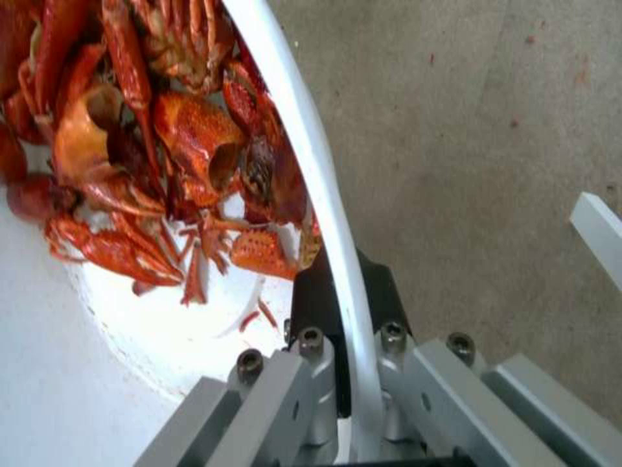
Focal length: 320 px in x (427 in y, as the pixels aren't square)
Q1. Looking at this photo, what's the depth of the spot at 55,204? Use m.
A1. 0.172 m.

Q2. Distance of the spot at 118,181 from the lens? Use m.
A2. 0.160 m.

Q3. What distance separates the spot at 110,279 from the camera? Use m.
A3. 0.193 m.

